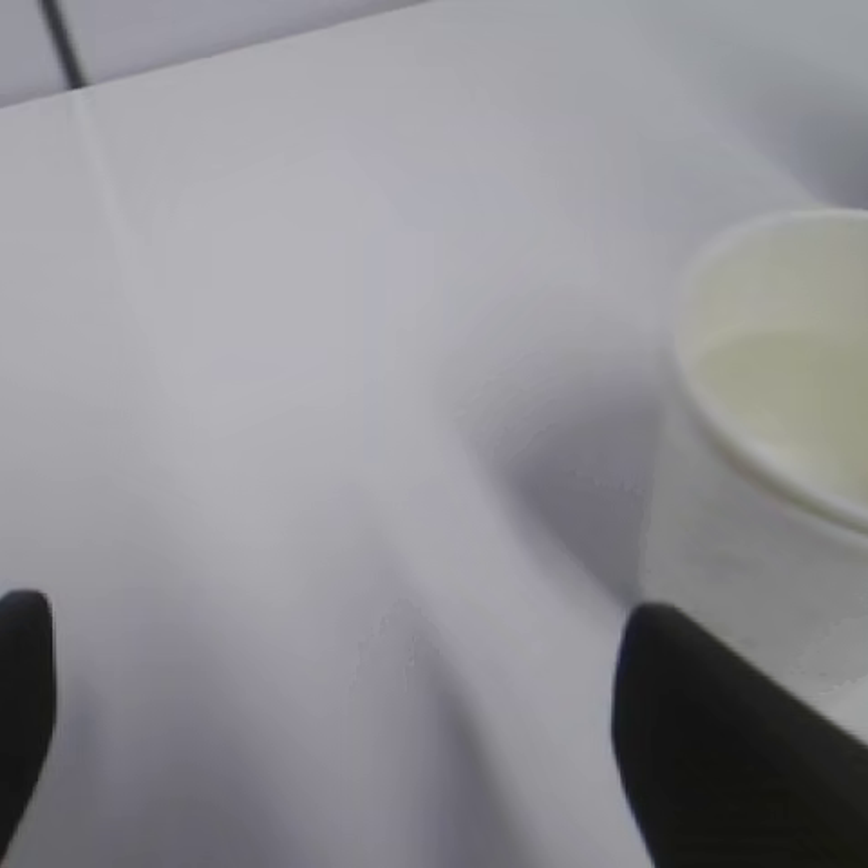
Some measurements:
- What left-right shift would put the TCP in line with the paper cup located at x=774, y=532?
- Roughly 7.0 centimeters right.
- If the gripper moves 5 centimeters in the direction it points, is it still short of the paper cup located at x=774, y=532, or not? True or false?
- false
